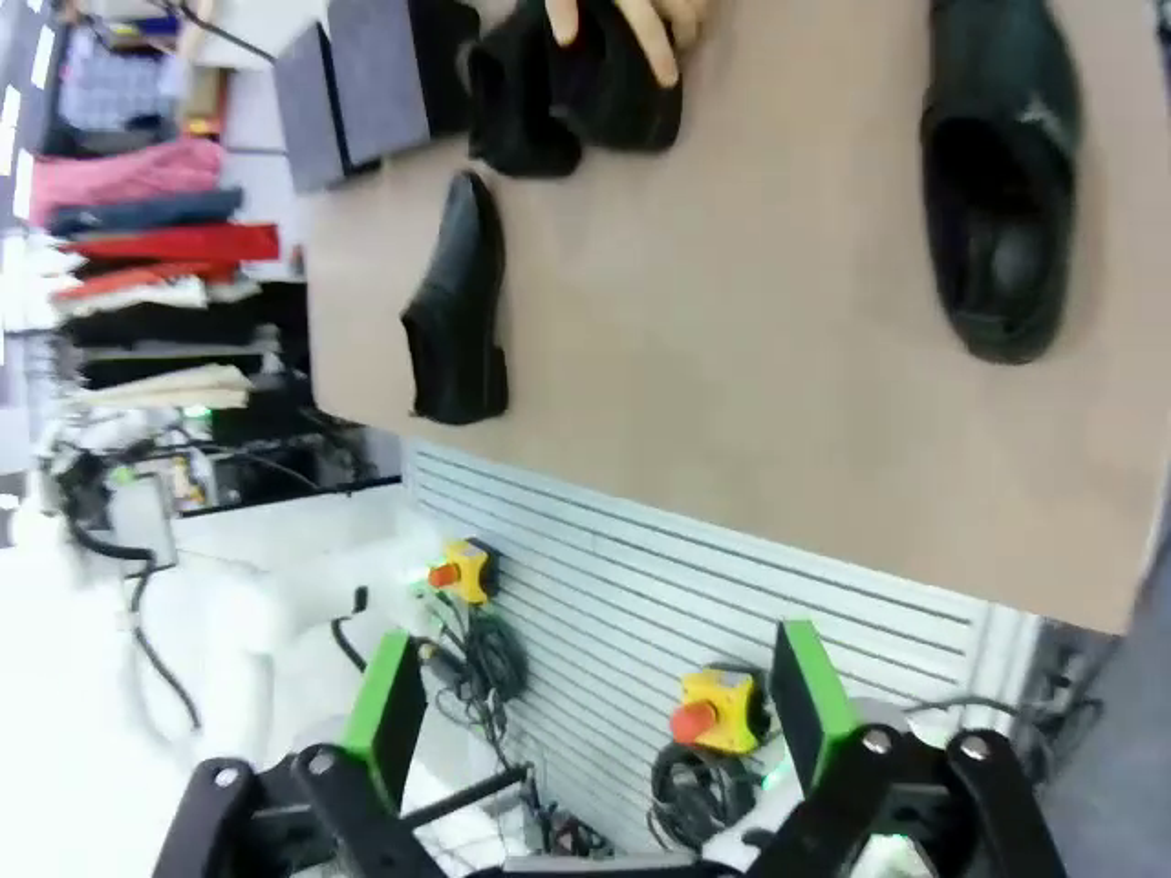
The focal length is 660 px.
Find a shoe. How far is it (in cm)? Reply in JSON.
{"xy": [449, 319], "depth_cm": 64.1}
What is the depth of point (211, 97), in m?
5.095
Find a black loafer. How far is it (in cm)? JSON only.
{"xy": [612, 101], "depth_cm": 43.4}
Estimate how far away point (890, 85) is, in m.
0.356
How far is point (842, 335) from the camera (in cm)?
42.1
